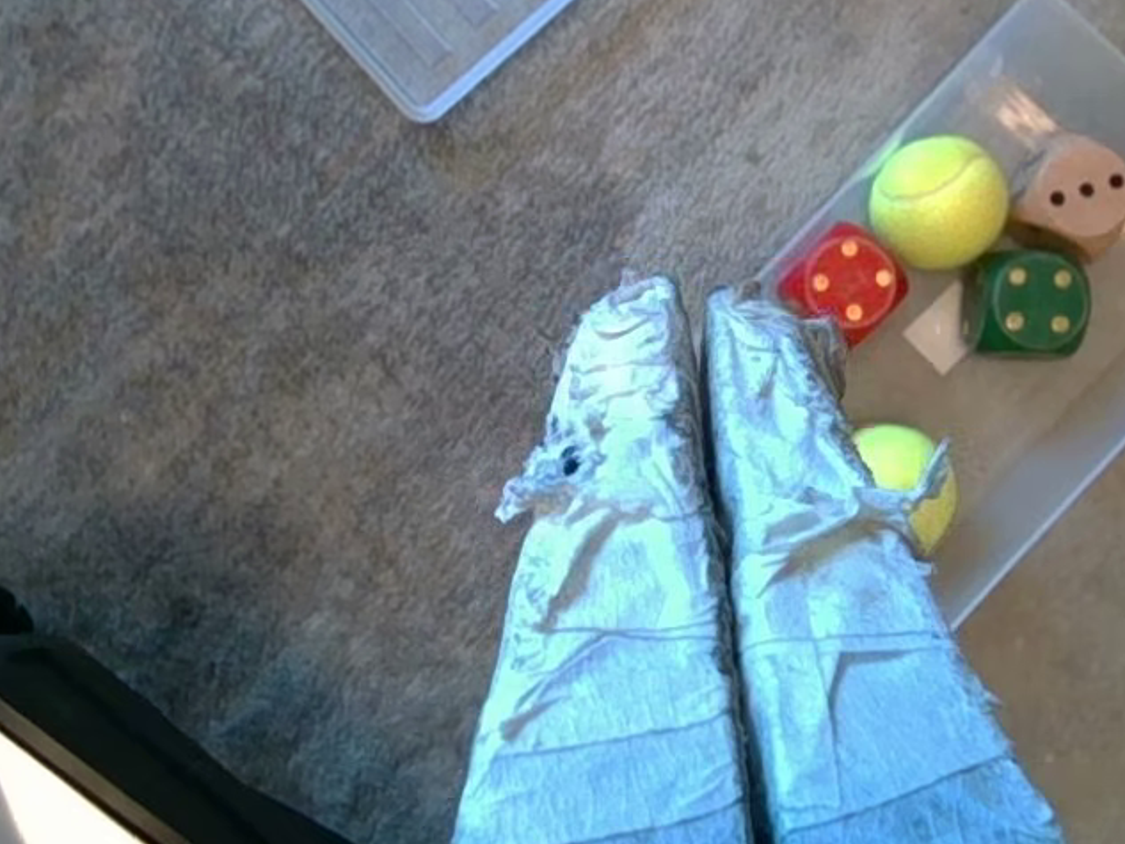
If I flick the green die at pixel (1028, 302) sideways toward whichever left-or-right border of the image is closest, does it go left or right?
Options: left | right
right
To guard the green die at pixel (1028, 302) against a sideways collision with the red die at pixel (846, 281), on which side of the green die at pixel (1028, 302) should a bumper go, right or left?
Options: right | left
left
